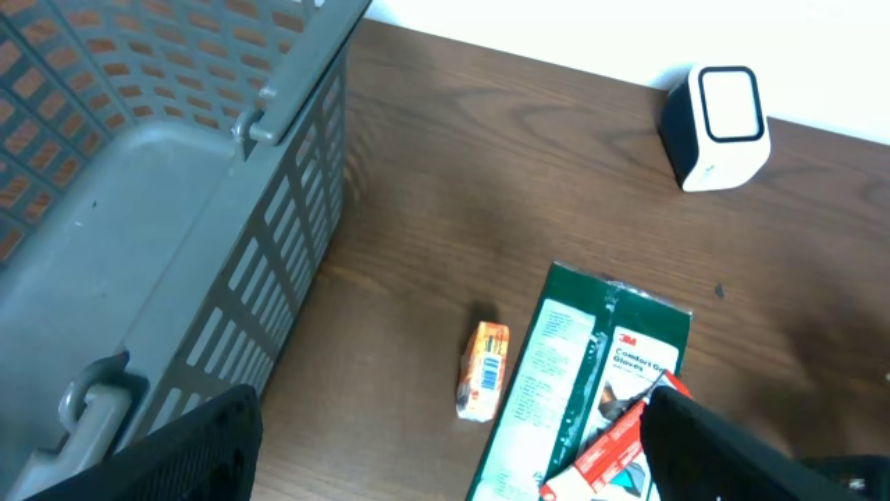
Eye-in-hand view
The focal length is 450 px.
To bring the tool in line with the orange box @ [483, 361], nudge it right.
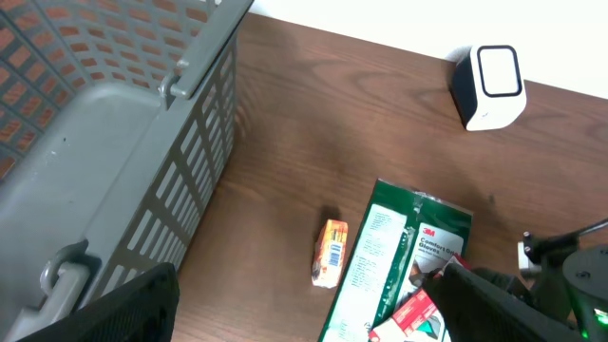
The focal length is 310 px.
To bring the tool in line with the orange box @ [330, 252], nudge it right.
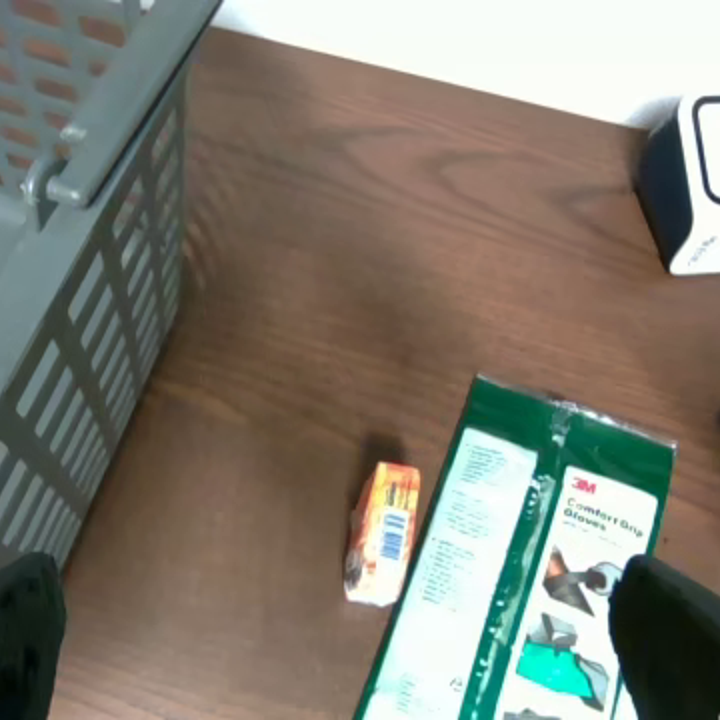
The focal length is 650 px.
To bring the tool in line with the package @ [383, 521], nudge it right.
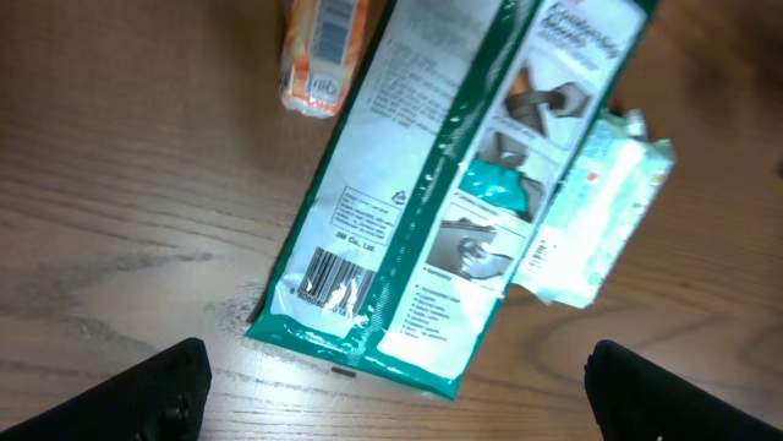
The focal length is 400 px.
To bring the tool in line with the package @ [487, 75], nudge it right.
